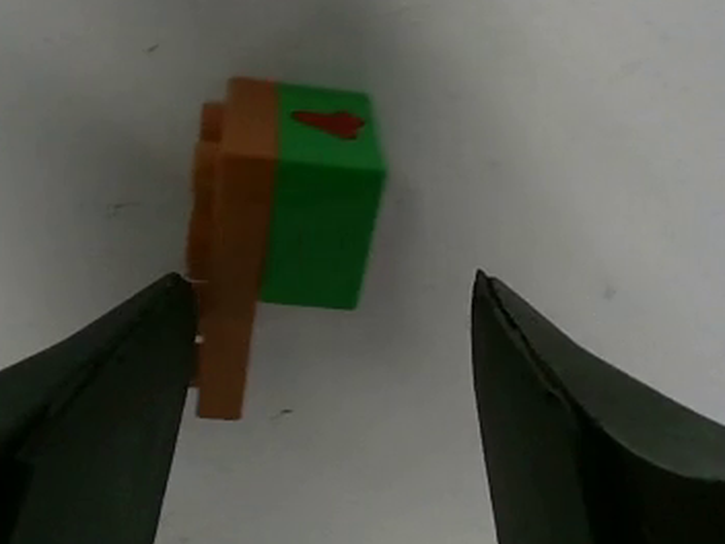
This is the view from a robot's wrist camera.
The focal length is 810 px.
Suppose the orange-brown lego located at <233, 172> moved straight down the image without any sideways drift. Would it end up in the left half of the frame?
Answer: yes
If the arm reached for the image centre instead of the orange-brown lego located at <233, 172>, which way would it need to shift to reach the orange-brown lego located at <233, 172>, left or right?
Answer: left
